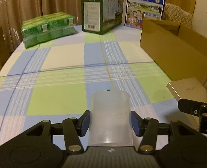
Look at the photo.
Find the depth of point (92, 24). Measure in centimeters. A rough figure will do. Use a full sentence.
Looking through the camera, point (92, 24) is about 56 cm away.
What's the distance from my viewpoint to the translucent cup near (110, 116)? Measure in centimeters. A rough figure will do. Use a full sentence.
Seen from the camera, the translucent cup near (110, 116) lies at a depth of 13 cm.
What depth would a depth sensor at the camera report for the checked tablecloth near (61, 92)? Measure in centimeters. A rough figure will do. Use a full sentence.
In camera coordinates, the checked tablecloth near (61, 92) has a depth of 30 cm.
